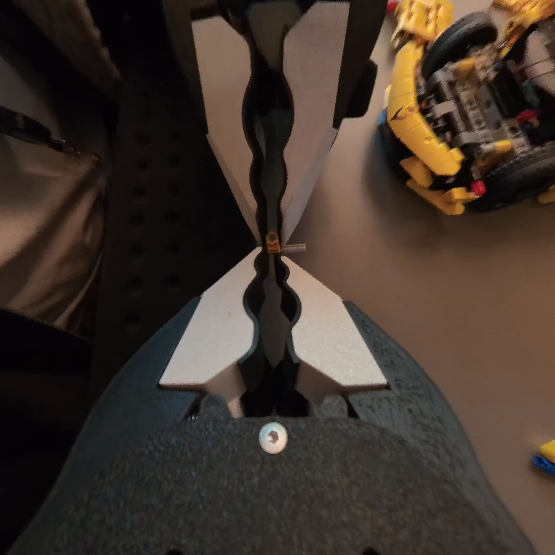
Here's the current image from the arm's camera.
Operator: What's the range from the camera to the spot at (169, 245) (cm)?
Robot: 14.8cm
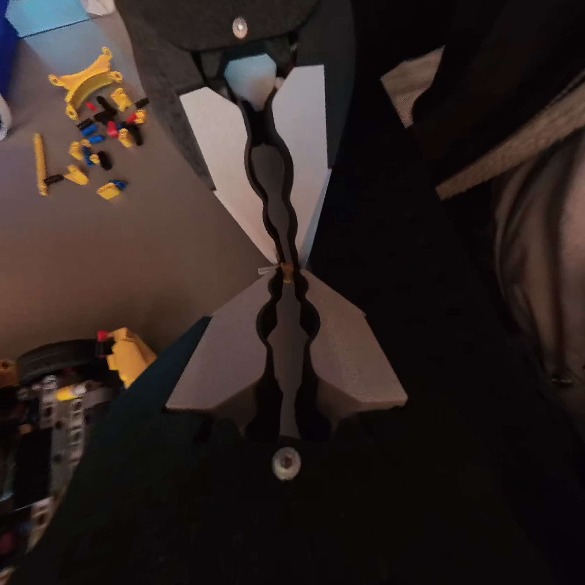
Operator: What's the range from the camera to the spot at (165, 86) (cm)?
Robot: 10.4cm
